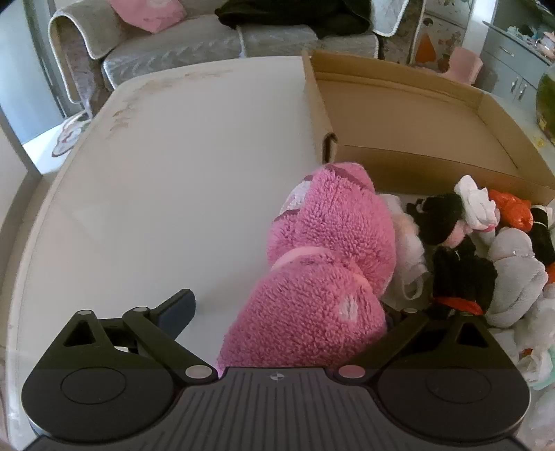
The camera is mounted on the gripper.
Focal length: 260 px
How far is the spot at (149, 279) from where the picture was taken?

17.7cm

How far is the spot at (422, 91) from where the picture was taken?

32.2cm

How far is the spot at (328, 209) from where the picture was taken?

11.0cm

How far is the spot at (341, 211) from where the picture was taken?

10.9cm

